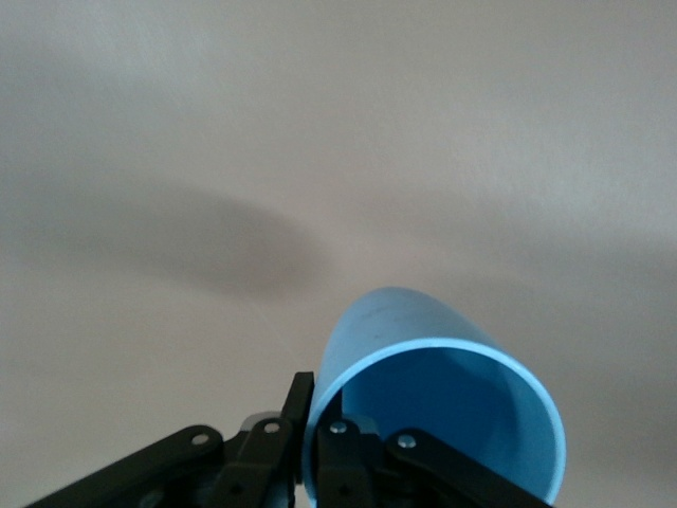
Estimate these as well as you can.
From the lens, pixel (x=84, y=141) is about 0.286 m away.
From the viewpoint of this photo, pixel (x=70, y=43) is 0.268 m away.
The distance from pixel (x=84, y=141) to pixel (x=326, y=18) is 0.188 m.
